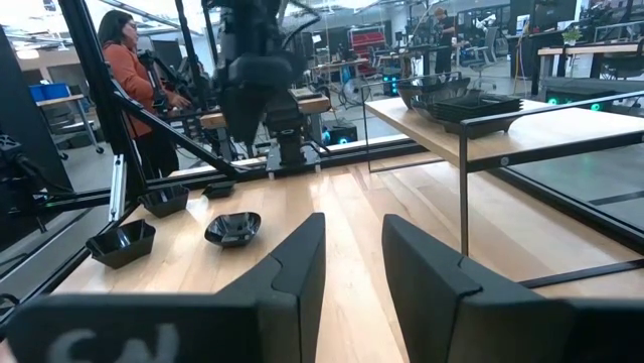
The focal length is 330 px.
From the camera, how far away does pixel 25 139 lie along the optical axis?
41.09 inches

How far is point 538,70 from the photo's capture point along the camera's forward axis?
9.407 feet

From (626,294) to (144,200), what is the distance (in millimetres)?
751

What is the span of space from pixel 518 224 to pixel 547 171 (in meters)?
0.172

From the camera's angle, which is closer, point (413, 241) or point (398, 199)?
point (413, 241)

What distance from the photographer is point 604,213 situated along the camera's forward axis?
1.414 feet

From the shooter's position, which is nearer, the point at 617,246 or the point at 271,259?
the point at 271,259

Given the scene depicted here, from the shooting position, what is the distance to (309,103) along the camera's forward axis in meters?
0.839

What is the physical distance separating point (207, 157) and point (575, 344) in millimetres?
776

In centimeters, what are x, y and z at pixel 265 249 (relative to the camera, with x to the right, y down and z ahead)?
(-8.3, 9.7, 47.6)

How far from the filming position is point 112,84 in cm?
66.5

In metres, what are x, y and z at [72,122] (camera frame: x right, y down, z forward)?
(-2.643, -0.639, 3.428)

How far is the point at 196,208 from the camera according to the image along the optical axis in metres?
0.657

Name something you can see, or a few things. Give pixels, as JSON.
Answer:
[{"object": "person", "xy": [132, 75]}]

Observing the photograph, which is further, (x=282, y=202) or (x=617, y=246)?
(x=282, y=202)

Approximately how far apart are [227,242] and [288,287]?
1.454ft

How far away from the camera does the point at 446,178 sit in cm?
63.0

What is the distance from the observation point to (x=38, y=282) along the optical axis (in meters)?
0.468
